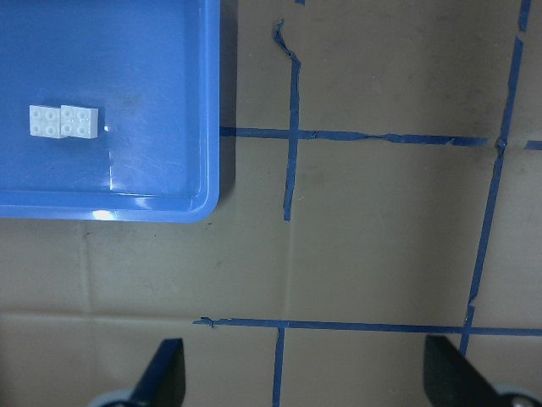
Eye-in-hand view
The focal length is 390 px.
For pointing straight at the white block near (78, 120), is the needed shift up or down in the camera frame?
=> Up.
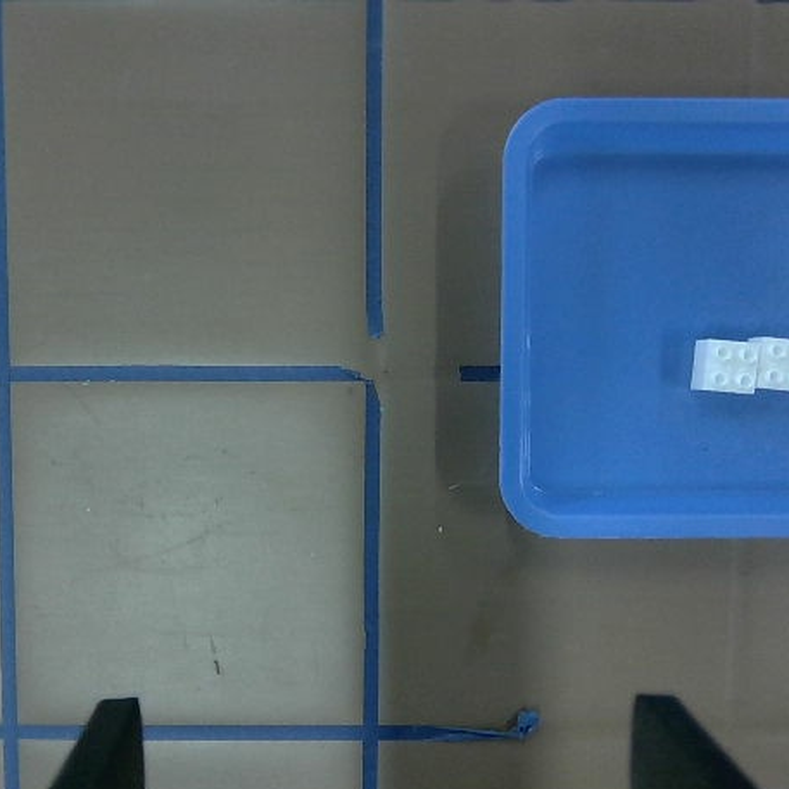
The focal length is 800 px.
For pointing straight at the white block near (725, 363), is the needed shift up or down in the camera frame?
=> Up.
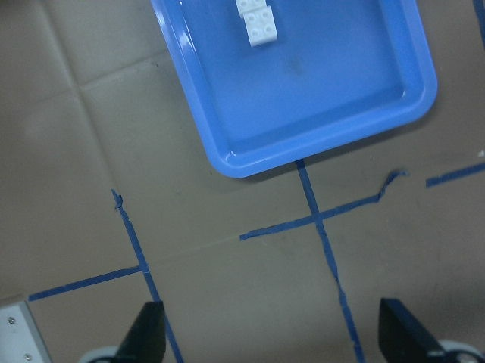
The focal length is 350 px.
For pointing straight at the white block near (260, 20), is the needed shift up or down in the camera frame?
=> Up.
